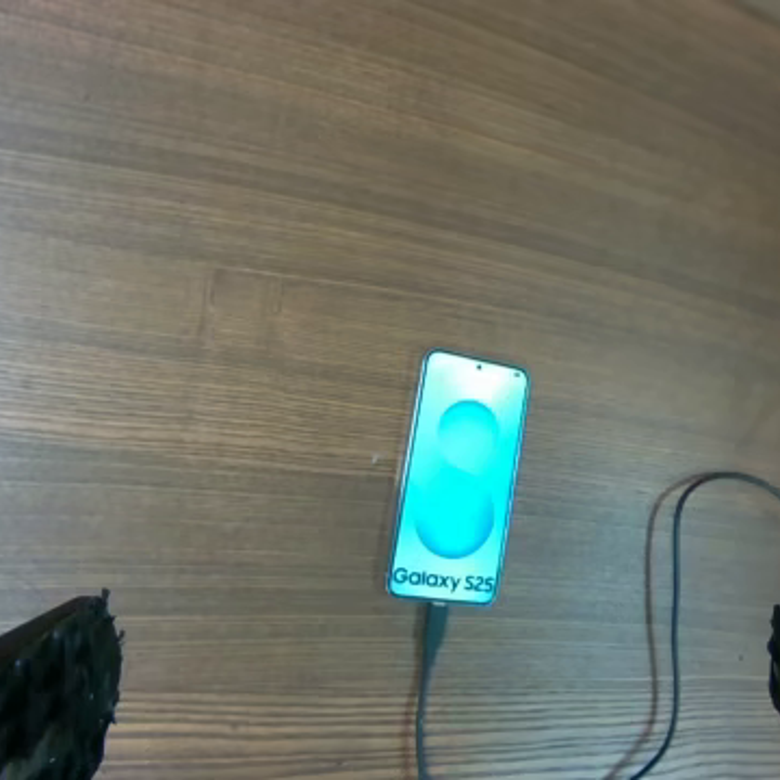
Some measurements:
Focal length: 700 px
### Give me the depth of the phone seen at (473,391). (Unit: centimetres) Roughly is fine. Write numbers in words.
Forty-three centimetres.

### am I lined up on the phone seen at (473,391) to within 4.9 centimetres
Nope.

